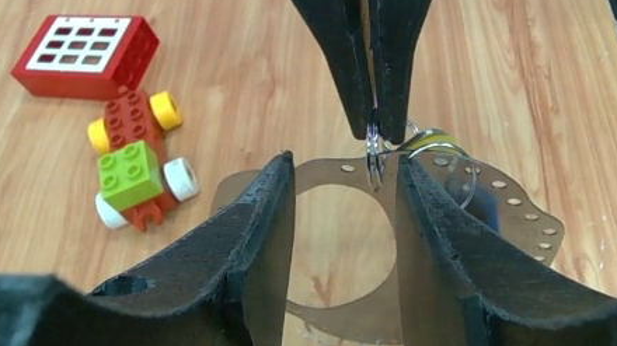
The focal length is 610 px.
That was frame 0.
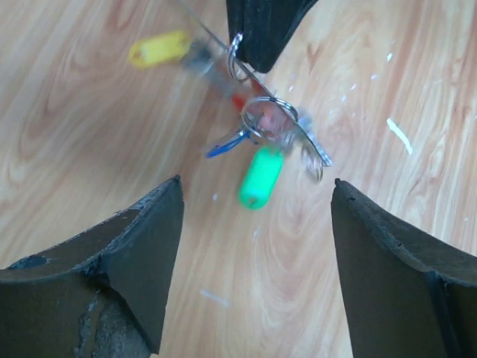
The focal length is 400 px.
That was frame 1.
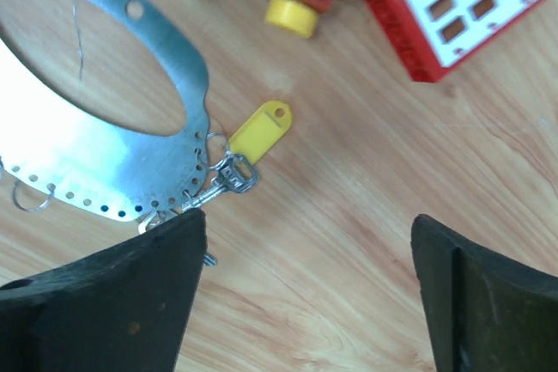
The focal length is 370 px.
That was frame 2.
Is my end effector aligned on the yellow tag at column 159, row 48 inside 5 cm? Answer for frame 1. no
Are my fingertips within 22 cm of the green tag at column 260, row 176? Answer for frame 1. yes
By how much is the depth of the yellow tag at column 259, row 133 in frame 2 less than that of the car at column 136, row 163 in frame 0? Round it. 15 cm
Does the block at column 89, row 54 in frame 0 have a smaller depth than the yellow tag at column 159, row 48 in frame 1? no
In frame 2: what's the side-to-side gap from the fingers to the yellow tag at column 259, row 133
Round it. left 3 cm
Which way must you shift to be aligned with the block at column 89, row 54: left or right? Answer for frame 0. left
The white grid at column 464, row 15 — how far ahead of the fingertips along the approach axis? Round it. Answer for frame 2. 12 cm
